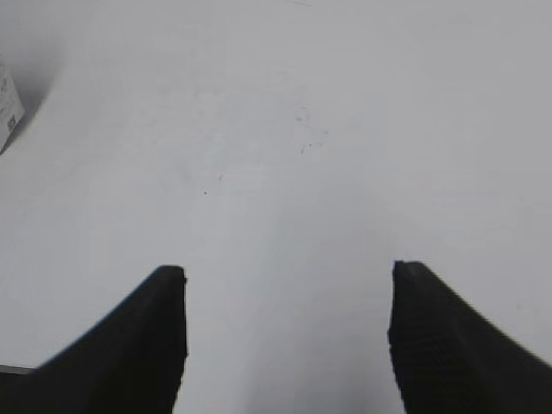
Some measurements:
Pixel 419,369 has a depth from the camera of 10.1 cm.
From the lens, pixel 417,365 is about 10.2 cm away.
Along the camera's viewing axis, pixel 171,21 is 55.7 cm out.
From the look of it, pixel 374,135 is 47.2 cm from the camera.
